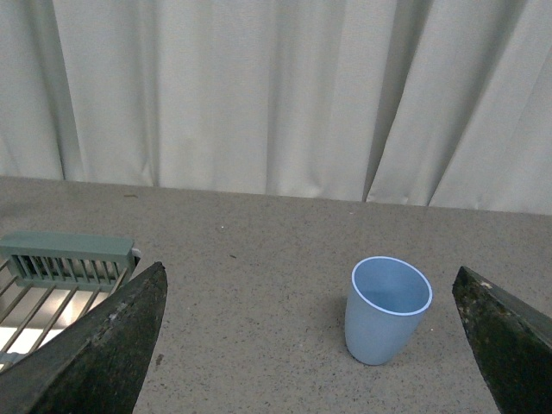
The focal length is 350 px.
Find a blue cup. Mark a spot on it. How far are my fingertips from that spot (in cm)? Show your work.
Where the fingertips would meet: at (310, 275), depth ≈ 10.2 cm
Blue cup: at (390, 297), depth ≈ 38.5 cm
Ahead = object depth − fingertip depth = 38.5 − 10.2 = 28.3 cm
Right of the fingertips ≈ 11.8 cm
Down from the fingertips ≈ 7.7 cm
Distance = √(ahead² + right² + down²) = √(28.3² + 11.8² + 7.7²) = 31.6 cm
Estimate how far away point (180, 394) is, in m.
0.336
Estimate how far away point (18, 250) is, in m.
0.458
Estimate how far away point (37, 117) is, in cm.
59.0
